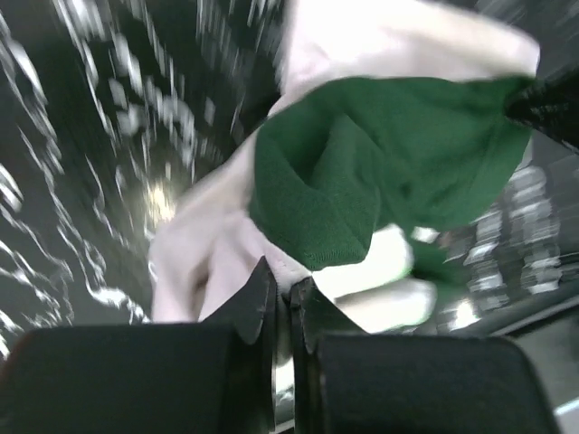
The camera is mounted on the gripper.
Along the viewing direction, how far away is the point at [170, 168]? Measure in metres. 0.29 metres.
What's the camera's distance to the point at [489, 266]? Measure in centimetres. 37 centimetres.
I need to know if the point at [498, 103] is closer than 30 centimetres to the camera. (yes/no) Yes.
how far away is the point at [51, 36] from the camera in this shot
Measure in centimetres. 26 centimetres.
